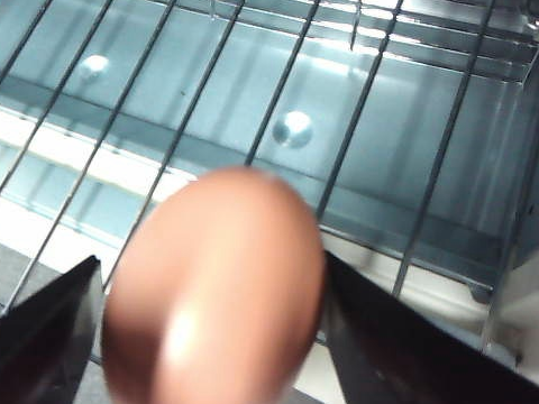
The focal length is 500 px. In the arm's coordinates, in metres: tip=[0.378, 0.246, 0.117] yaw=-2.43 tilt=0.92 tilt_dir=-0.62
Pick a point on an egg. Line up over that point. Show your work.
Egg: pixel (212, 311)
Spot straight below the gripper: (211, 269)
Error right in the picture ≈ 0.008 m
Error up in the picture ≈ -0.016 m
Picture right, in the arm's axes = (cos(yaw), sin(yaw)) = (cos(-2.43), sin(-2.43)) = (-0.757, -0.653)
Picture up, in the arm's axes = (-sin(yaw), cos(yaw)) = (0.653, -0.757)
Move = error right × picture right + error up × picture up = 0.008 × (-0.757, -0.653) + (-0.016) × (0.653, -0.757) = (-0.017, 0.007) m
Target = tip + move = (0.378, 0.246) + (-0.017, 0.007) = (0.361, 0.253) m
Length of the move = √((-0.017)² + 0.007²) = 0.018 m
Lined up before the move (within 0.02 m)? 0.018 < 0.02, so yes
